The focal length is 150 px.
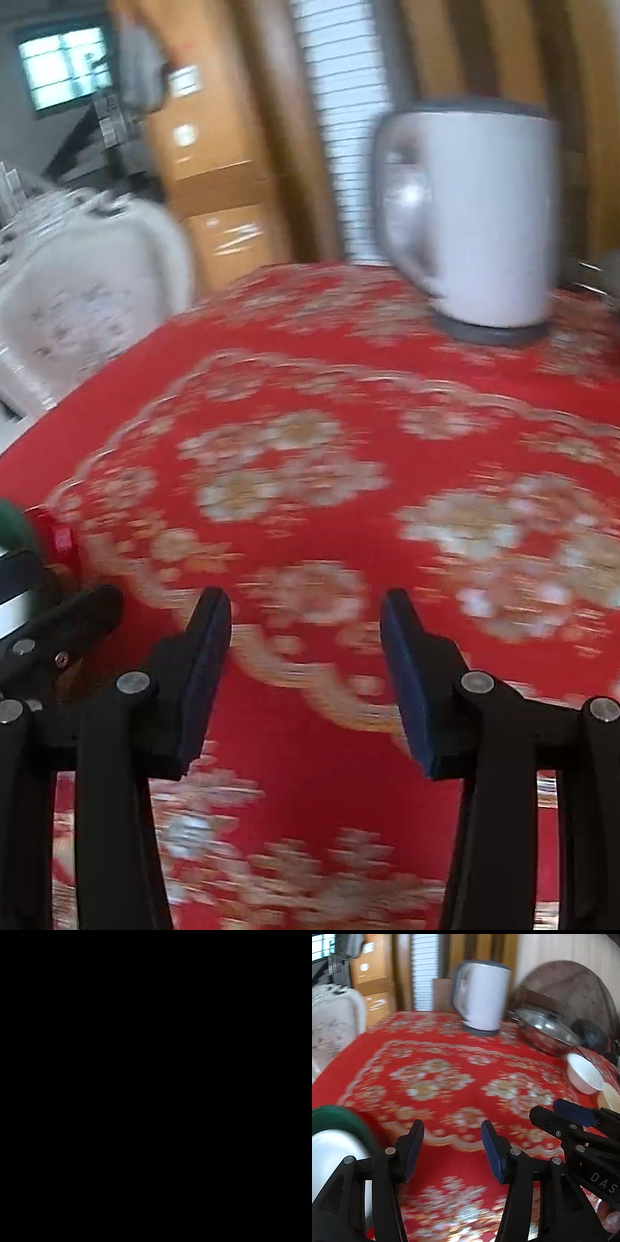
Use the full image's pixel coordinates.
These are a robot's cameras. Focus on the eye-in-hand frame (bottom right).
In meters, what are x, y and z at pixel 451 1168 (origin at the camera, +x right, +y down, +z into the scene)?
(-0.018, 0.113, 0.185)

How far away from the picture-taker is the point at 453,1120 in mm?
238

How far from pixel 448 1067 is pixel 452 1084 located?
0.172 ft

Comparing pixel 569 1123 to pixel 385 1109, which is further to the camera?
pixel 385 1109

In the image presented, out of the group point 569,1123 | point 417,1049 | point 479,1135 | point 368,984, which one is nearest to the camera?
point 569,1123

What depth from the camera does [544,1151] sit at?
212mm

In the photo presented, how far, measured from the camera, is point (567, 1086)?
338 mm

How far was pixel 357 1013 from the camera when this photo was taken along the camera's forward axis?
20.65 inches

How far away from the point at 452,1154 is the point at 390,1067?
0.797 feet

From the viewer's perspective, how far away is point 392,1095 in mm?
257

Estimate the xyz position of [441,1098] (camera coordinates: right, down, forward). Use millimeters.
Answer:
(-46, 19, 266)

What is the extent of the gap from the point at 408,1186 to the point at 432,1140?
81mm

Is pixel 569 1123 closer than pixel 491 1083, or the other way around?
pixel 569 1123

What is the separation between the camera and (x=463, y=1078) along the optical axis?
0.308m

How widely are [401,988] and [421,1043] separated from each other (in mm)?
794

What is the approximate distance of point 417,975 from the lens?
30.18 inches

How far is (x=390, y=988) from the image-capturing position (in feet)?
2.429

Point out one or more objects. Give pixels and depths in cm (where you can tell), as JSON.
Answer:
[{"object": "red floral tablecloth", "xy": [444, 1081], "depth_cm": 29.7}, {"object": "cream plate", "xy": [612, 1100]}, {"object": "white carved chair", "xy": [326, 1029]}, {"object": "white bowl", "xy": [585, 1076]}, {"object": "steel lidded pan", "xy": [544, 1031]}, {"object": "white plate", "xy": [328, 1154]}]
